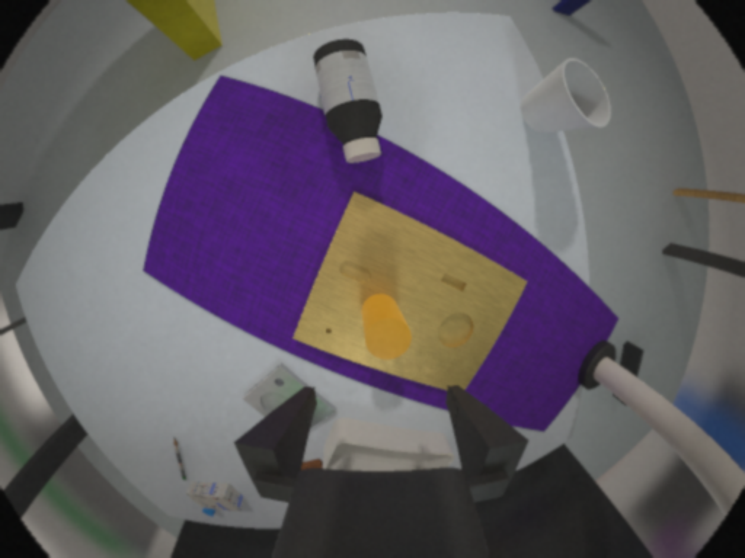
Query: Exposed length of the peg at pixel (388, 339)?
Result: 6.3 cm.
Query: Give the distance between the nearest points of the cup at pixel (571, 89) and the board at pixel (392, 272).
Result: 16.7 cm.
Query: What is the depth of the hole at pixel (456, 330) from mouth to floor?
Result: 0.7 cm.
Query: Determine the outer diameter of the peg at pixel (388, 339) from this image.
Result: 3.6 cm.
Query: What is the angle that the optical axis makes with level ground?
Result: 76°.
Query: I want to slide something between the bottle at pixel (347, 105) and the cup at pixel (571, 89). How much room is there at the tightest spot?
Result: 16.7 cm.
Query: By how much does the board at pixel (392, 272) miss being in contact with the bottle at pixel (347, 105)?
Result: 2.7 cm.
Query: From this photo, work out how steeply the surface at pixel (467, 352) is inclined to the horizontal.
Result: 1°.
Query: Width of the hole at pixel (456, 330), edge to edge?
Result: 4.2 cm.
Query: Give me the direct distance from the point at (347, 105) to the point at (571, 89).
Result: 25.1 cm.
